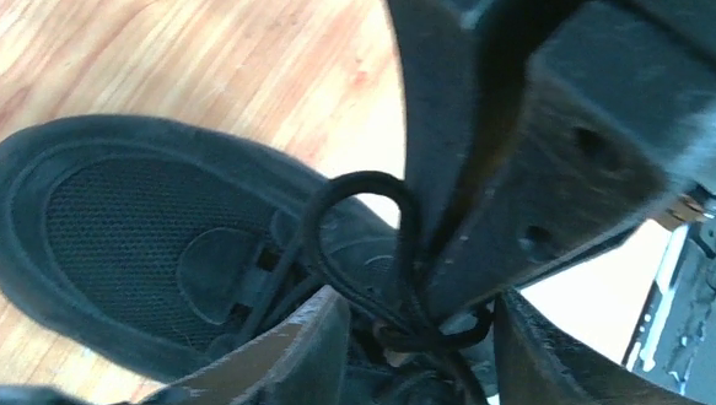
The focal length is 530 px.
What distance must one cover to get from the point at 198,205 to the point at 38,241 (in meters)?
0.044

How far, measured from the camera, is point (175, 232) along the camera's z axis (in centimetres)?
16.9

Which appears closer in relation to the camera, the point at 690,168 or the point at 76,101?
the point at 690,168

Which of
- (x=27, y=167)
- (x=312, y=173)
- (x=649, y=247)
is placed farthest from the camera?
(x=649, y=247)

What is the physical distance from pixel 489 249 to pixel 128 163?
4.80 inches

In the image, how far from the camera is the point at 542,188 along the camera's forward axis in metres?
0.080

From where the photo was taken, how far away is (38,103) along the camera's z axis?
220 mm

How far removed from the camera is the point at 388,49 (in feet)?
0.926

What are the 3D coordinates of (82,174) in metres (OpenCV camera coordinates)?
(-0.081, -0.008, 0.169)

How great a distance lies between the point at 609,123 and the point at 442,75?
0.033 meters

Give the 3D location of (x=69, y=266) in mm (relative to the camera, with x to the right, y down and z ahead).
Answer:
(-83, 19, 165)

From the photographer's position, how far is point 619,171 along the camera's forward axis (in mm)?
61

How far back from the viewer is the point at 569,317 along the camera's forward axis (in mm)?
329

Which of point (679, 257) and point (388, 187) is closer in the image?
point (388, 187)

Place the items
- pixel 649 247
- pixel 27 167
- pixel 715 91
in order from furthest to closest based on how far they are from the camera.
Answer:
1. pixel 649 247
2. pixel 27 167
3. pixel 715 91

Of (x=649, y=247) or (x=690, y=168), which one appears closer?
(x=690, y=168)

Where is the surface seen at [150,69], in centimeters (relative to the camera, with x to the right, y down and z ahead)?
(-8.5, -5.5, 23.6)

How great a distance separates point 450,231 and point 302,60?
0.172 meters

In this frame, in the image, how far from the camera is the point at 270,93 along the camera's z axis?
0.840ft

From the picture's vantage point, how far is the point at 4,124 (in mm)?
215

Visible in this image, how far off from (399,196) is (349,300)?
0.036 m

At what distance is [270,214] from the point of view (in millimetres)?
184

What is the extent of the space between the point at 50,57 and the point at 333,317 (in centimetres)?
17.1
